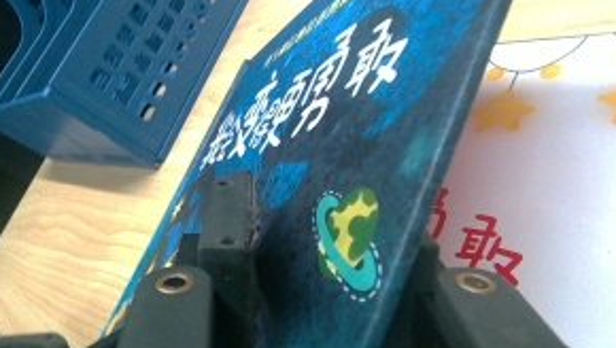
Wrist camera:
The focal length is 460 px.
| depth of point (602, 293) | 124 millimetres |
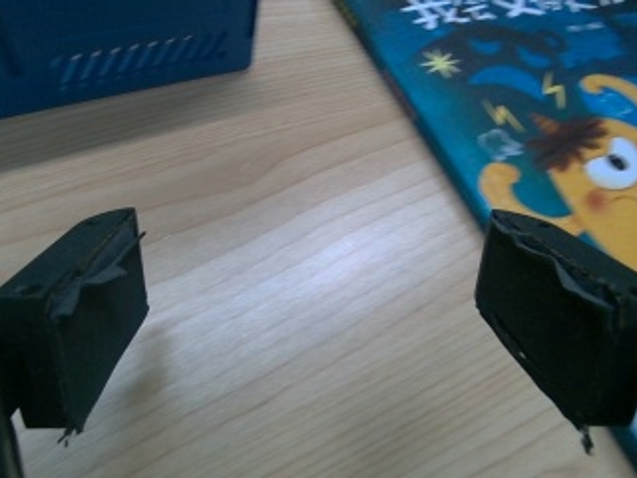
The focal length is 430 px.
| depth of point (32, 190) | 135 millimetres |
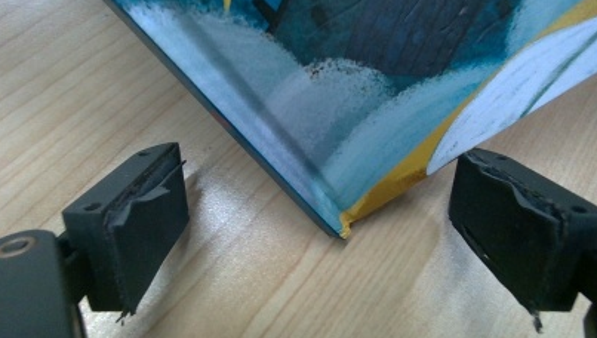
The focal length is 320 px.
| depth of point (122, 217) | 60 millimetres |
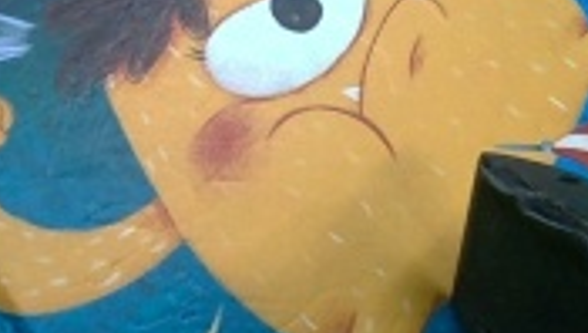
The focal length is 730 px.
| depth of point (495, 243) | 96 millimetres |
